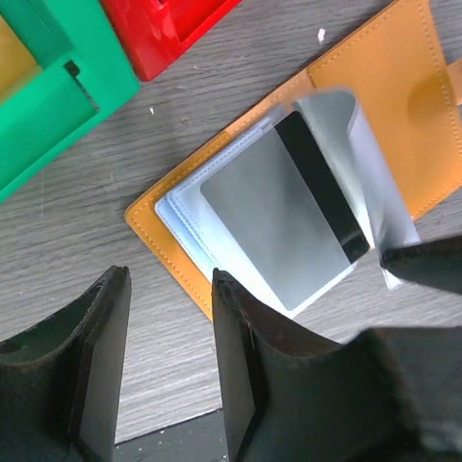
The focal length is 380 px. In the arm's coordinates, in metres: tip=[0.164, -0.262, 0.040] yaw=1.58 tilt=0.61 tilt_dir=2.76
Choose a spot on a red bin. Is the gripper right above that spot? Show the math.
Red bin: at (156, 31)
Where the gripper would land: (155, 256)
Offset right in the picture ≈ -0.008 m
Offset up in the picture ≈ 0.084 m
Picture right, in the arm's axes = (cos(yaw), sin(yaw)) = (cos(1.58), sin(1.58)) = (-0.009, 1.000)
Picture up, in the arm's axes = (-sin(yaw), cos(yaw)) = (-1.000, -0.009)
Move = offset right × picture right + offset up × picture up = -0.008 × (-0.009, 1.000) + 0.084 × (-1.000, -0.009) = (-0.084, -0.009) m
Target = tip + move = (0.164, -0.262) + (-0.084, -0.009) = (0.080, -0.271) m
Distance to move = √((-0.084)² + (-0.009)²) = 0.084 m
Lined up (within 0.02 m)? 0.084 ≥ 0.02, so no
